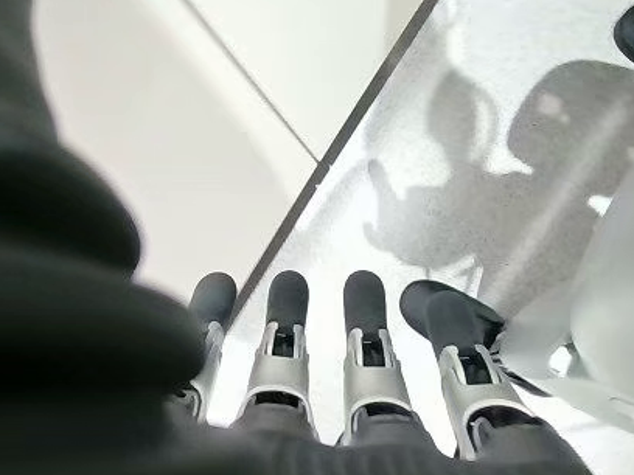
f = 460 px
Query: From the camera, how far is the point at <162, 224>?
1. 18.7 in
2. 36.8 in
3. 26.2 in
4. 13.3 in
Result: 4
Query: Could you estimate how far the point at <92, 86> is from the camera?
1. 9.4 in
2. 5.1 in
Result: 1
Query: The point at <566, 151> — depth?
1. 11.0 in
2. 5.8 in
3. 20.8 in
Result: 3
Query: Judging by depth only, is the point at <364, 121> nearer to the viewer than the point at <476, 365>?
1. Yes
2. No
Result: 2
